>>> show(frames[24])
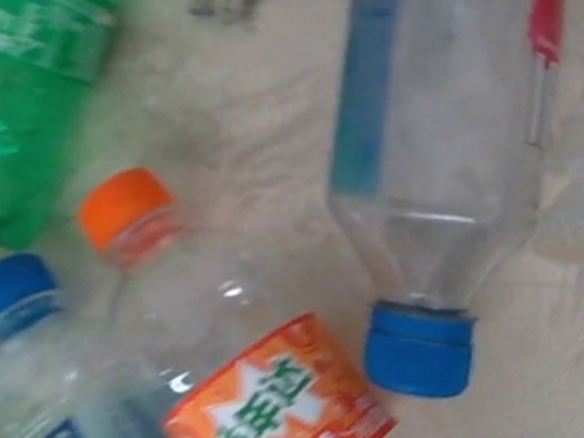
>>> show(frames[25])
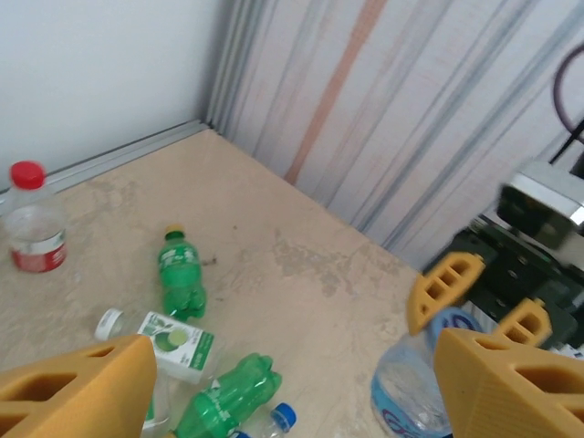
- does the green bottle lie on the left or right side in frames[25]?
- left
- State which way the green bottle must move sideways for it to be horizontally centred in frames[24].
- right
